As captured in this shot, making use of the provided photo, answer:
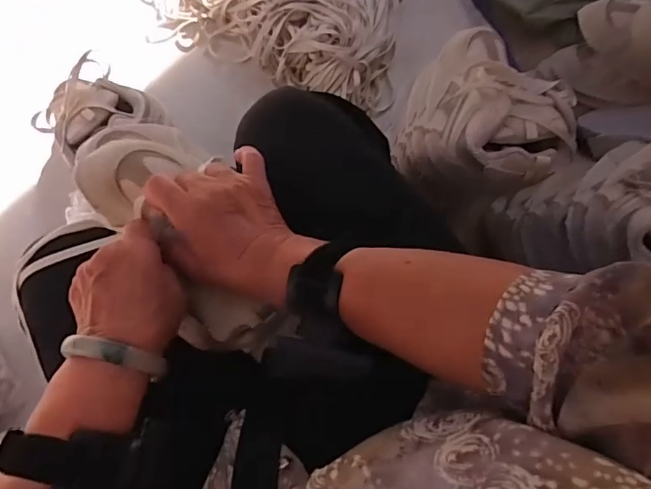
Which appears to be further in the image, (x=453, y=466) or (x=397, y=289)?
(x=397, y=289)

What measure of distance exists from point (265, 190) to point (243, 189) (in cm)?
1.8

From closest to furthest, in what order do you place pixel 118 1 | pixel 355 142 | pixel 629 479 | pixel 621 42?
pixel 629 479 < pixel 355 142 < pixel 621 42 < pixel 118 1

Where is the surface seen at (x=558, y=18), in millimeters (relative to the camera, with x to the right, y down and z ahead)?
(375, -365, 802)

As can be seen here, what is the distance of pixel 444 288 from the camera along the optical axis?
257 millimetres

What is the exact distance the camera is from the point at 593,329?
0.21 m

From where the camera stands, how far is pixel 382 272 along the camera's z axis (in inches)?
11.10

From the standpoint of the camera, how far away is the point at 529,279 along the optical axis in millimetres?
240

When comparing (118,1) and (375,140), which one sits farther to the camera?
(118,1)

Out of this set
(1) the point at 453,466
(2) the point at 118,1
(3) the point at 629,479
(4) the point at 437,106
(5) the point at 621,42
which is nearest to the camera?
(3) the point at 629,479

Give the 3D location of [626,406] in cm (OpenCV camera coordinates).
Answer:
(11.1, 6.0, 18.2)

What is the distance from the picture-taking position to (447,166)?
52.1 cm

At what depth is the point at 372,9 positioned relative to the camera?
0.77m

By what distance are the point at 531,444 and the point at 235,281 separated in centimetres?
19.5

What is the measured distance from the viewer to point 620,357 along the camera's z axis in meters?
0.19

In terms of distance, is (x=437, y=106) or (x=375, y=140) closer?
(x=375, y=140)

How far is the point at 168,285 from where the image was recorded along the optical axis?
333mm

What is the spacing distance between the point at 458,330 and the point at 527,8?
741 millimetres

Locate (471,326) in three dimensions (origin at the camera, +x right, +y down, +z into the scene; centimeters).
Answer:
(7.2, 4.0, 24.0)

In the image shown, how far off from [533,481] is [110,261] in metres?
0.27

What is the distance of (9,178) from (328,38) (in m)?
0.63

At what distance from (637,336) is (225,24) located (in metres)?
0.80

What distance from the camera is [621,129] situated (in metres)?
0.83
